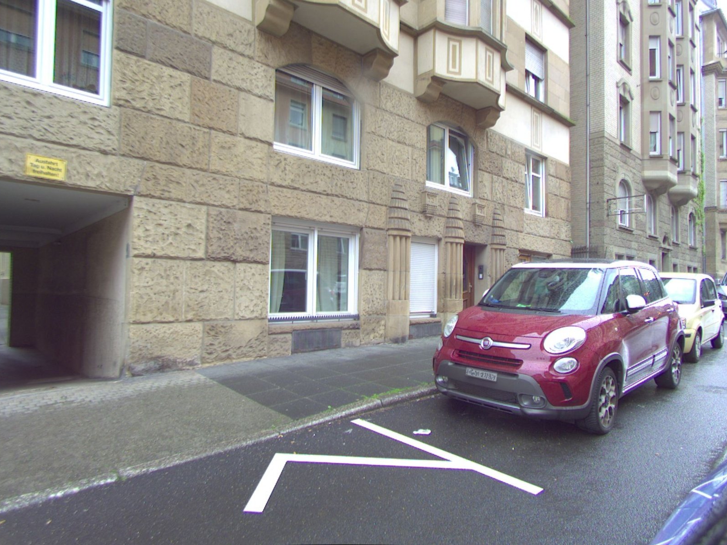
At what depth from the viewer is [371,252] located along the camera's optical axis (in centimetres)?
861

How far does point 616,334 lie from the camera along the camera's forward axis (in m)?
4.49

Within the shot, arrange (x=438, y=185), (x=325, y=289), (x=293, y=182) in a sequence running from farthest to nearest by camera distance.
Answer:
(x=438, y=185), (x=325, y=289), (x=293, y=182)

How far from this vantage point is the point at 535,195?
14.3 metres

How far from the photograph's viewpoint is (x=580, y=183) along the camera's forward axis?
17.6 meters

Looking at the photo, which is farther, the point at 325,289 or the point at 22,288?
the point at 22,288

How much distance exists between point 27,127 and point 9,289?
31.7 ft

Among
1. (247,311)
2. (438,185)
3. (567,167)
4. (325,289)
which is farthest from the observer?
(567,167)

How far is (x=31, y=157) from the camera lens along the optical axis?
16.3ft

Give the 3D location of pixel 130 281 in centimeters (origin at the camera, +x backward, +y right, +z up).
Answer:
(-574, -304, -12)

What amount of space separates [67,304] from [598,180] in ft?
56.9

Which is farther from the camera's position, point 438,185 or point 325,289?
point 438,185

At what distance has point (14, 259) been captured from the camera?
39.8ft

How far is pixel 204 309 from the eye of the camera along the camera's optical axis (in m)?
6.35

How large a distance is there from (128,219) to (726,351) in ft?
36.5

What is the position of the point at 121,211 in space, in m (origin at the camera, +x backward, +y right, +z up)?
(-6.18, -3.40, 0.82)

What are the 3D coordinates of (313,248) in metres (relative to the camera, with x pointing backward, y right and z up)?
(-7.95, -0.89, 0.42)

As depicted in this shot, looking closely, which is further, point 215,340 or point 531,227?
point 531,227

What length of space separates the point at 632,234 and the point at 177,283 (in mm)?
18408

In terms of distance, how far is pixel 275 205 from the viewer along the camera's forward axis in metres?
7.18

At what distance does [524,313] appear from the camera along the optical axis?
4.69m

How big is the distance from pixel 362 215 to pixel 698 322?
19.6 feet

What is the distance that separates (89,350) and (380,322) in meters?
5.09
